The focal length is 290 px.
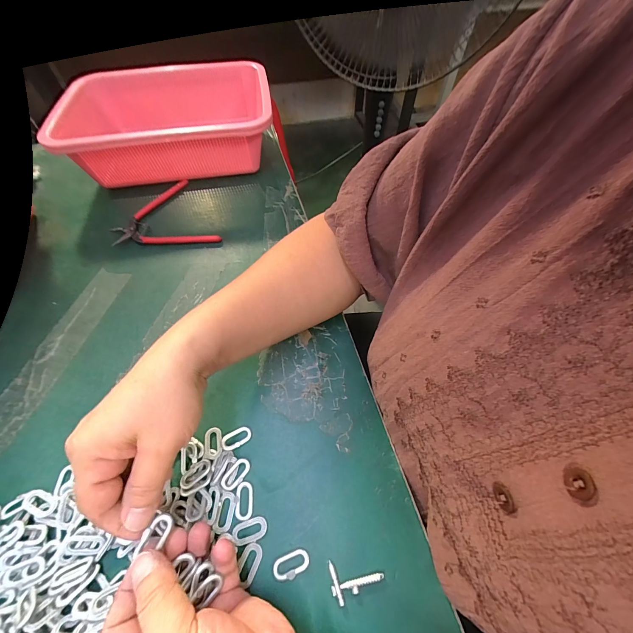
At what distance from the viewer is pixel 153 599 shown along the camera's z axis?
0.151 m

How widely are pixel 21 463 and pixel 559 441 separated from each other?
0.395 metres

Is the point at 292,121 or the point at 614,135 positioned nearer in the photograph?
the point at 614,135

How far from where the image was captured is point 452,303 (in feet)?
0.598

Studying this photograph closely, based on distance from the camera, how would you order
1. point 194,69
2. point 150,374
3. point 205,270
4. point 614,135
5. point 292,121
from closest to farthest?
point 614,135 → point 150,374 → point 205,270 → point 194,69 → point 292,121

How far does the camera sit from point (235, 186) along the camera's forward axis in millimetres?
456

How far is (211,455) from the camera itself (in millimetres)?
252

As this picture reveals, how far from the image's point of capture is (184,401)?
188mm

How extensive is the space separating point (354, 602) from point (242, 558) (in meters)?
0.084

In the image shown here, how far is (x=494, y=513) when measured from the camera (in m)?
0.158

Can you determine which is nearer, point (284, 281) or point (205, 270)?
point (284, 281)

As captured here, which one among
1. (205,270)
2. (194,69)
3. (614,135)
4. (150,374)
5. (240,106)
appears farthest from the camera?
(240,106)

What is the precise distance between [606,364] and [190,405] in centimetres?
22.3

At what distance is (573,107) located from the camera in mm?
142

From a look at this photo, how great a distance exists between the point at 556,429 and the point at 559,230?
0.097 meters

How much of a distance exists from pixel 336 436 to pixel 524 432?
149 mm

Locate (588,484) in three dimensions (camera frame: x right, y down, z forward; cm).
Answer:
(11.7, 7.3, 12.7)

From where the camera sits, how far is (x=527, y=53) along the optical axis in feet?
0.493

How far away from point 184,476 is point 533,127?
1.079ft

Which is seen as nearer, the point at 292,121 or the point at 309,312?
the point at 309,312

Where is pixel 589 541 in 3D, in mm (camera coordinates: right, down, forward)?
(112, 93, 121)

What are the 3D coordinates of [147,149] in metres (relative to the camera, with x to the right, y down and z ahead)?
(-0.220, -0.217, 0.383)

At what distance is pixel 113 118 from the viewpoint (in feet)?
1.580
